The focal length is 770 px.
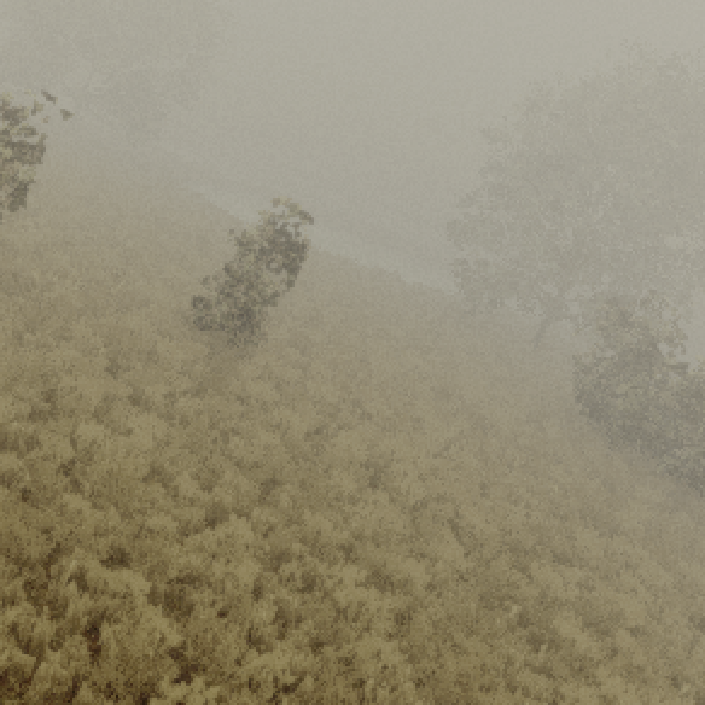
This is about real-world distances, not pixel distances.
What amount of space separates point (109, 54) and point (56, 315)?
3411cm

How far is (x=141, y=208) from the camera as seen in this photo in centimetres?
2914

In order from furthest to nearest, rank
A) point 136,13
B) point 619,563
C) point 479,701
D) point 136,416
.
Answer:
point 136,13
point 619,563
point 136,416
point 479,701

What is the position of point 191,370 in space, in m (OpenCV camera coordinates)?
(-3.04, 0.25, 14.50)

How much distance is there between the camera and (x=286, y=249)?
15.6 metres

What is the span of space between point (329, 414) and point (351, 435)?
178 cm

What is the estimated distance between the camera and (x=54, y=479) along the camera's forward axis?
8.54 metres

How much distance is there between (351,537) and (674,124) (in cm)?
2733

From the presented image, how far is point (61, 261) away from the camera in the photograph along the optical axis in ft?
55.5

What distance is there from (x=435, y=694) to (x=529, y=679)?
148cm

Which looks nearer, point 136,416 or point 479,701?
point 479,701

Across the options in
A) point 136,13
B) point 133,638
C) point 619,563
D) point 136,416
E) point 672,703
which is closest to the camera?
point 133,638

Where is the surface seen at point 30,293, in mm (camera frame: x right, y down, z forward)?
(-6149, -1139, 14150)

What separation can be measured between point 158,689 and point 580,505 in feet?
37.9

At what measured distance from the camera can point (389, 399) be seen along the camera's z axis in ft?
60.1

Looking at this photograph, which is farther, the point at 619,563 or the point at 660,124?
the point at 660,124

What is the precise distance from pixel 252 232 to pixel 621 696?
9.80m

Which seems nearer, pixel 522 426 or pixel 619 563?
pixel 619 563

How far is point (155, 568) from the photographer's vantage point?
26.8 feet

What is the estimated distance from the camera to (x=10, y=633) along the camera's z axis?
630cm
